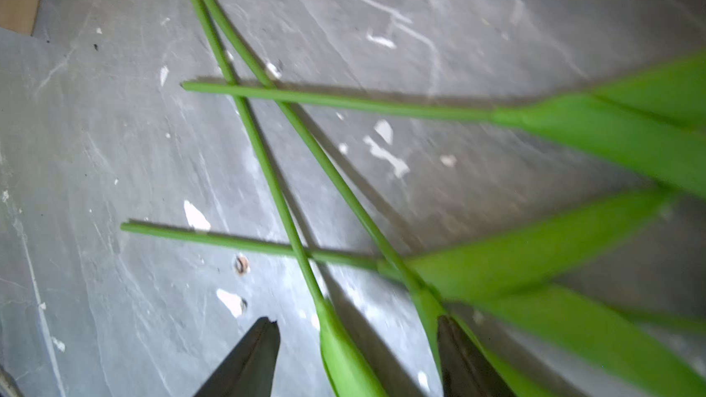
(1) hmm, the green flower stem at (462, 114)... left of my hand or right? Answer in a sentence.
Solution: The lateral correction needed for the green flower stem at (462, 114) is to the right.
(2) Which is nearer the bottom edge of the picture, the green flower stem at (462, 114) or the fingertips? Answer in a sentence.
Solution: The fingertips are nearer the bottom of the picture than the green flower stem at (462, 114).
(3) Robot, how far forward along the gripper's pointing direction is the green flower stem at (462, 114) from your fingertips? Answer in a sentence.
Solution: In the gripper's forward direction, the gap from the tips to the green flower stem at (462, 114) measures 5.6 centimeters.
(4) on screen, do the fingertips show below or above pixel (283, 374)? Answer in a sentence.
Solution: In the shot, the fingertips are above pixel (283, 374).
